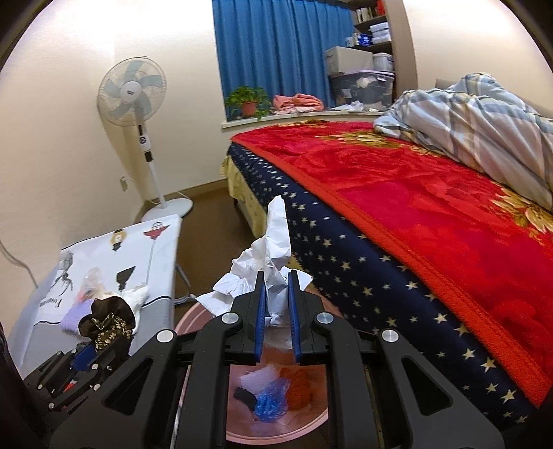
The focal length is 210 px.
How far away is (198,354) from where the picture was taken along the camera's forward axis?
56 millimetres

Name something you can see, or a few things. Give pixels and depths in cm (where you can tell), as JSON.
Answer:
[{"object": "orange scrap", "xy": [297, 387], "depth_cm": 34.6}, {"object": "crumpled white paper", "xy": [270, 256], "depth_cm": 13.3}, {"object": "pink bin", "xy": [310, 418]}, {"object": "scrunchie", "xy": [107, 323], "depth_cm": 13.3}, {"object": "bed", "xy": [415, 214], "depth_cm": 20.3}]

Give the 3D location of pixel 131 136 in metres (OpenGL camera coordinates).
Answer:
(-1.037, 0.654, -1.167)

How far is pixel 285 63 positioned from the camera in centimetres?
176.2

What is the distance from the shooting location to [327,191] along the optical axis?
0.290 meters

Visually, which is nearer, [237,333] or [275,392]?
[237,333]

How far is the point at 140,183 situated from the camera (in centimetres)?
134.8

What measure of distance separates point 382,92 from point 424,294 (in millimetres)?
2335

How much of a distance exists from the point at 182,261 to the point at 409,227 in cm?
95.9

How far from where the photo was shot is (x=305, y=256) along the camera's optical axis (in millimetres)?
312

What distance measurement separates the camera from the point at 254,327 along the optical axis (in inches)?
2.92

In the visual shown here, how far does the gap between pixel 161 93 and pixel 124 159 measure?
0.529 m

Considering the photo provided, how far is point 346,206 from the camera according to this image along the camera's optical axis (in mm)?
249

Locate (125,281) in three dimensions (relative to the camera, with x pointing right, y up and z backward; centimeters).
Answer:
(-30.6, -11.1, -34.4)

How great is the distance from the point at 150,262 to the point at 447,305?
0.479 metres

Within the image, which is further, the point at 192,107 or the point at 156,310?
the point at 192,107

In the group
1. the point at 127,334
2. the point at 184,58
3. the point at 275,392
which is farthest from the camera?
the point at 184,58

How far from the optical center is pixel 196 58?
106.8cm
